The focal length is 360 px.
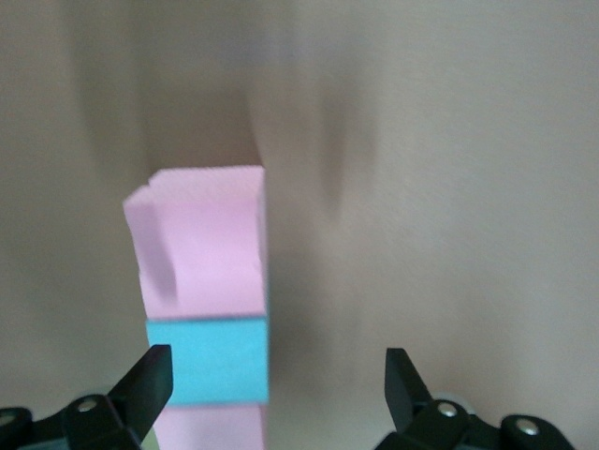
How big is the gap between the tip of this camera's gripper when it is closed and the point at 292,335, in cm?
9.5

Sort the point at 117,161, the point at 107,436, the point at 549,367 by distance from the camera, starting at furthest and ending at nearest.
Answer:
1. the point at 549,367
2. the point at 117,161
3. the point at 107,436

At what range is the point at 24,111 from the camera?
213 mm

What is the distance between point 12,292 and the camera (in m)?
0.27

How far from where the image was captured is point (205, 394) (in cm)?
20.0

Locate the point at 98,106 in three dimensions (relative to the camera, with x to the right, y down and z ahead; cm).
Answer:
(-11.8, -7.1, 20.8)

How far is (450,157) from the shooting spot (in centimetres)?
20.0

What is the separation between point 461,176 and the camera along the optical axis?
0.667 feet

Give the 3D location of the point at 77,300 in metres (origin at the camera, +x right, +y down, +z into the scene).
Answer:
(-0.166, 0.053, 0.265)

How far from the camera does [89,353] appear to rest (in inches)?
11.24

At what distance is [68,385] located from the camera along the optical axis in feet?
0.99

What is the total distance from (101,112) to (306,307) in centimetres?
17.4

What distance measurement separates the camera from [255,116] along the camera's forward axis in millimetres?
202

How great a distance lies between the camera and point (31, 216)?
24.1 centimetres

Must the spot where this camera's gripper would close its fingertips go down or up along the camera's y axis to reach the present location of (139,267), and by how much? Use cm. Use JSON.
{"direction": "up", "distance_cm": 4.4}

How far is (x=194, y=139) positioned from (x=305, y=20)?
88mm

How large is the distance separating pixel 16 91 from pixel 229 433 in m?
0.24

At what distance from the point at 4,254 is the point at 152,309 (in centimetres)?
16.0

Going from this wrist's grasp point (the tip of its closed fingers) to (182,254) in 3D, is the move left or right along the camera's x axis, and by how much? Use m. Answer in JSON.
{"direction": "left", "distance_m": 0.045}

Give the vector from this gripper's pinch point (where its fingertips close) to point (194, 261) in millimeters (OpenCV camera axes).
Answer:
(-39, -48, 3)

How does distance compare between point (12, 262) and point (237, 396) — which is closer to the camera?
point (237, 396)

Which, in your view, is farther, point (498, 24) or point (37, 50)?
point (37, 50)

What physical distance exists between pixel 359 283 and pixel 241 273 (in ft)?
0.31

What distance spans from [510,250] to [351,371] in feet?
0.45

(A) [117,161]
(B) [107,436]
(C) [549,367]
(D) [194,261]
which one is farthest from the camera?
(C) [549,367]

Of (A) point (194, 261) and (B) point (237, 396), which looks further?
(B) point (237, 396)

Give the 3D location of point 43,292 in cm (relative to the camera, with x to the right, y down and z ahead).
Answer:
(-19.1, 4.7, 26.6)
